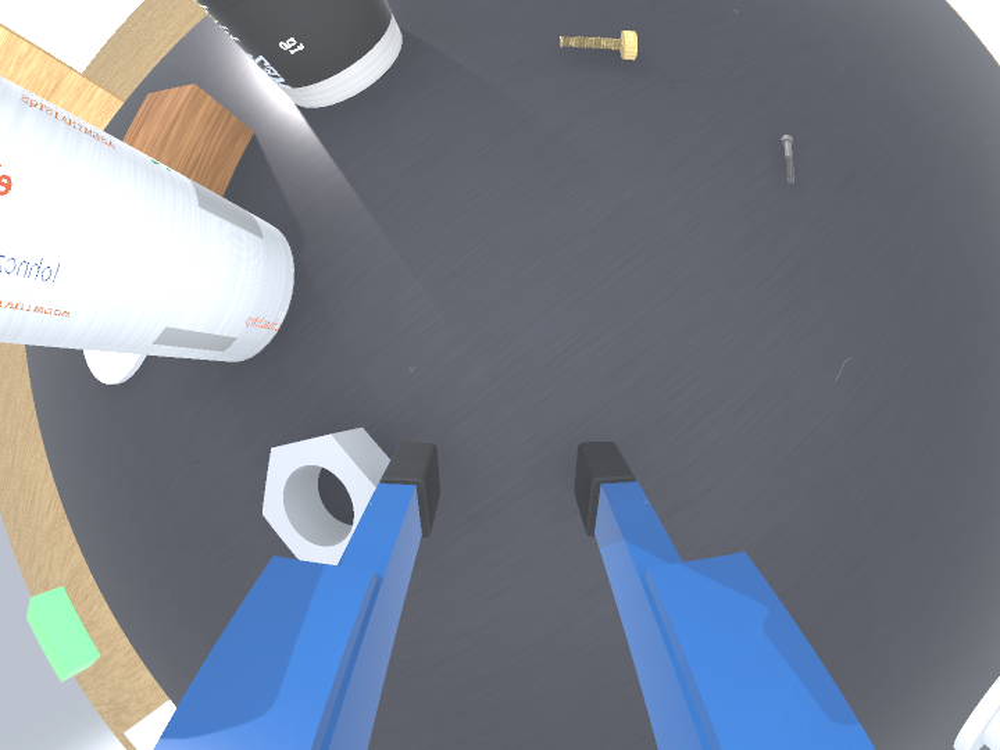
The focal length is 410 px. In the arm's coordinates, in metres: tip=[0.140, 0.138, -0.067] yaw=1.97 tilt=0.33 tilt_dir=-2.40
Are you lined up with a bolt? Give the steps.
Bolt: at (789, 157)
Spot straight below the gripper: (510, 464)
Gap right in the image ≈ 0.102 m
Gap up in the image ≈ 0.102 m
Image right, in the arm's axes = (cos(yaw), sin(yaw)) = (cos(1.97), sin(1.97)) = (-0.389, 0.921)
Image up, in the arm's axes = (-sin(yaw), cos(yaw)) = (-0.921, -0.389)
Move = gap right × image right + gap up × image up = 0.102 × (-0.389, 0.921) + 0.102 × (-0.921, -0.389) = (-0.134, 0.054) m
Target = tip + move = (0.140, 0.138) + (-0.134, 0.054) = (0.006, 0.192) m
Distance to move = √((-0.134)² + 0.054²) = 0.144 m
Lined up (within 0.02 m)? 0.144 ≥ 0.02, so no
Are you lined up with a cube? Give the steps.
Cube: at (190, 135)
Spot straight below the gripper: (510, 464)
Gap right in the image ≈ -0.118 m
Gap up in the image ≈ 0.118 m
Image right, in the arm's axes = (cos(yaw), sin(yaw)) = (cos(1.97), sin(1.97)) = (-0.389, 0.921)
Image up, in the arm's axes = (-sin(yaw), cos(yaw)) = (-0.921, -0.389)
Move = gap right × image right + gap up × image up = -0.118 × (-0.389, 0.921) + 0.118 × (-0.921, -0.389) = (-0.063, -0.155) m
Target = tip + move = (0.140, 0.138) + (-0.063, -0.155) = (0.077, -0.017) m
Distance to move = √((-0.063)² + (-0.155)²) = 0.167 m
Lined up (within 0.02 m)? 0.167 ≥ 0.02, so no
